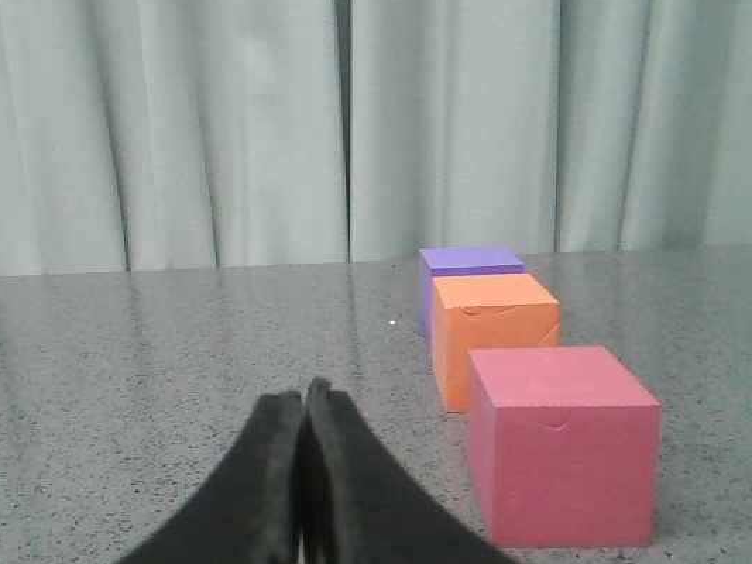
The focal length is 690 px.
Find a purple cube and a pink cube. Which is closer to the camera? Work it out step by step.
Purple cube: pixel (474, 260), depth: about 47.5 cm
Pink cube: pixel (565, 425), depth: about 25.9 cm
Compare the depths: 25.9 < 47.5
Answer: pink cube
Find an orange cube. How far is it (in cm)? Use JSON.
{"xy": [502, 309], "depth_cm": 37.2}
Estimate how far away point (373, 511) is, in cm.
7.8
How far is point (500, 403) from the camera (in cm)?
26.3
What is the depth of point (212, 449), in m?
0.37
